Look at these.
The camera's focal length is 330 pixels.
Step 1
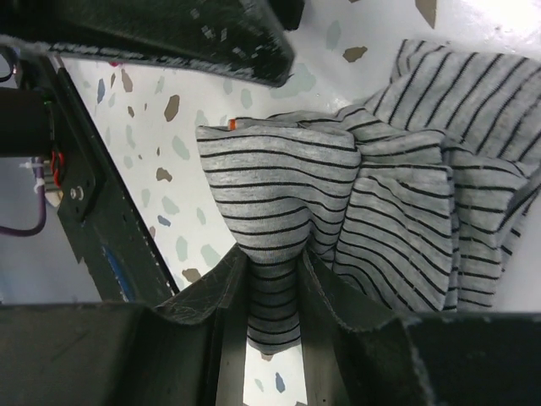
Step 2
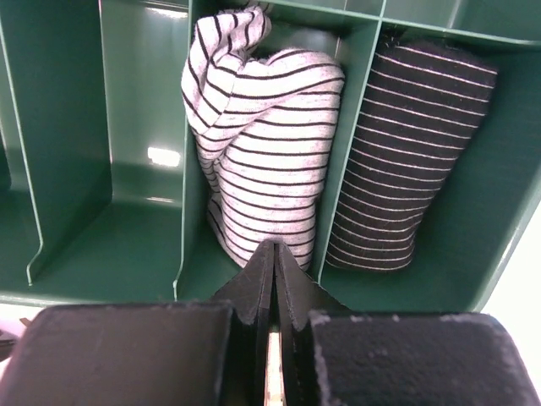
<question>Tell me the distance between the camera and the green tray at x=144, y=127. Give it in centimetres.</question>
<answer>18.3cm</answer>
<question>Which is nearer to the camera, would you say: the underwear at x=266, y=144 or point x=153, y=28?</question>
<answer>the underwear at x=266, y=144</answer>
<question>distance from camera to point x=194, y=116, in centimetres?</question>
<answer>11.6cm</answer>
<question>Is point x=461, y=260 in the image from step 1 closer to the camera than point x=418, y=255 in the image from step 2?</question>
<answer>yes</answer>
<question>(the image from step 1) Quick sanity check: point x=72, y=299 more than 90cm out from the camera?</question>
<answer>no</answer>
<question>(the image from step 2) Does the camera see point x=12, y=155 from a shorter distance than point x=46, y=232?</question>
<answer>no</answer>
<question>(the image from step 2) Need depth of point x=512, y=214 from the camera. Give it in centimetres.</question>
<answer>11.9cm</answer>
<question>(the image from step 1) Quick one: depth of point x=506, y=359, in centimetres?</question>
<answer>3.1cm</answer>
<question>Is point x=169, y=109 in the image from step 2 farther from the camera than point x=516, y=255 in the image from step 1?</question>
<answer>yes</answer>
